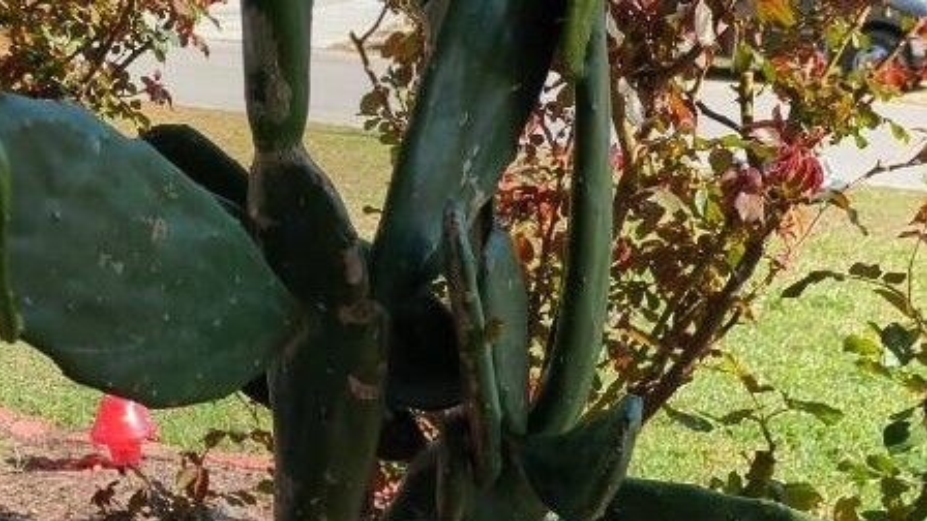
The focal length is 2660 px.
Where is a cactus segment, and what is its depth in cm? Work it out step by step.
Pixel: (584, 249)
Edge pixels: (563, 431), (601, 5)
Size in the image = sqrt((601 - 563)^2 + (431 - 5)^2) = 428 px
Real size: about 22.4 cm
Distance = focal length * real size / size in the image = 2660 * 22.4 / 428 = 139.2 cm
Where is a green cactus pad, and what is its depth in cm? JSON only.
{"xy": [110, 255], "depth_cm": 116.6}
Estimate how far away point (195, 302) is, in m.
1.215
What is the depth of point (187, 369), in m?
1.220
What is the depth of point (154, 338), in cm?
119.7
